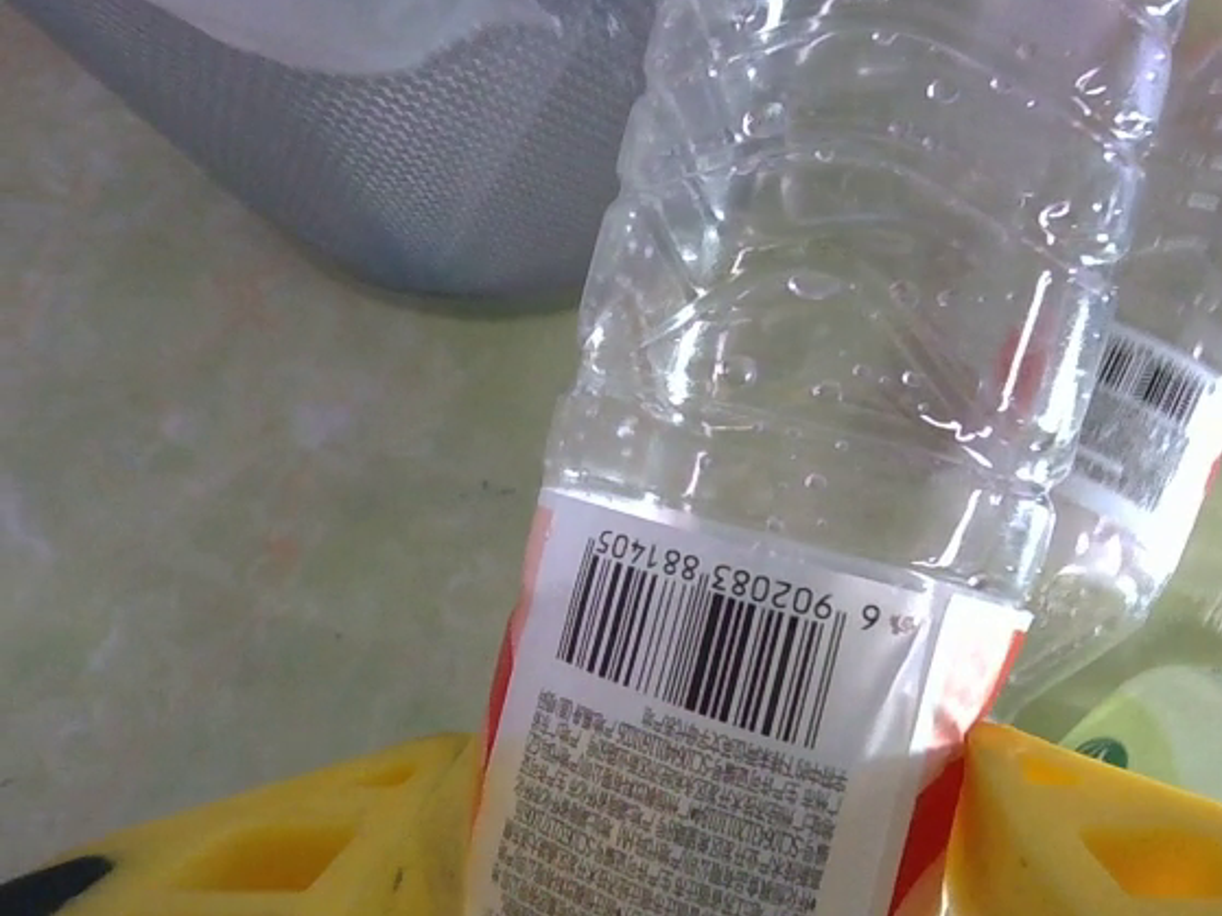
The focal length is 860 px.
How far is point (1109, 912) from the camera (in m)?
0.057
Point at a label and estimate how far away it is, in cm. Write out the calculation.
Pixel: (731, 715)
Endpoints: (495, 726), (948, 834)
Apparent size = sqrt((948 - 495)**2 + (834 - 726)**2) = 466 px
Actual size ~ 4.7 cm
Depth = focal length * actual size / apparent size = 860 * 4.7 / 466 = 8.7 cm
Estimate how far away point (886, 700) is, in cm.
7.9
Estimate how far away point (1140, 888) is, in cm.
7.1
